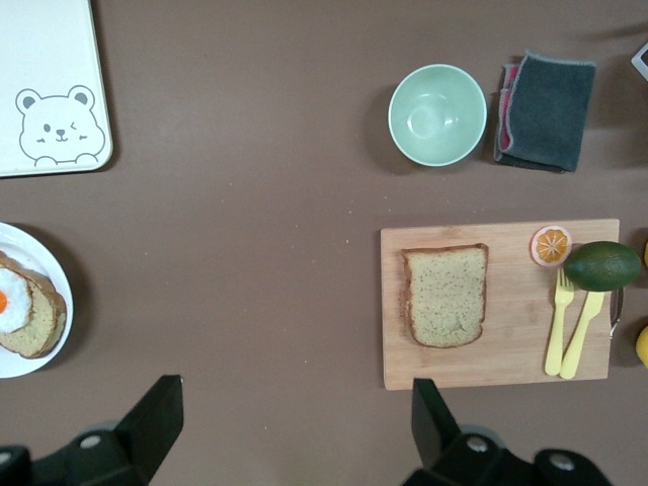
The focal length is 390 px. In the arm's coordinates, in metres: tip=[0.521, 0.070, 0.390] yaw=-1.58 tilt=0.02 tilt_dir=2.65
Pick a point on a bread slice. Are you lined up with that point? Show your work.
Bread slice: pixel (443, 277)
Where the gripper would land: (318, 250)
Gap right in the image ≈ 0.168 m
Gap up in the image ≈ -0.035 m
Image right, in the arm's axes = (cos(yaw), sin(yaw)) = (cos(-1.58), sin(-1.58)) = (-0.009, -1.000)
Image up, in the arm's axes = (-sin(yaw), cos(yaw)) = (1.000, -0.009)
Move = gap right × image right + gap up × image up = 0.168 × (-0.009, -1.000) + (-0.035) × (1.000, -0.009) = (-0.037, -0.168) m
Target = tip + move = (0.521, 0.070) + (-0.037, -0.168) = (0.484, -0.098) m
Length of the move = √((-0.037)² + (-0.168)²) = 0.172 m
Lined up (within 0.02 m)? 0.172 ≥ 0.02, so no
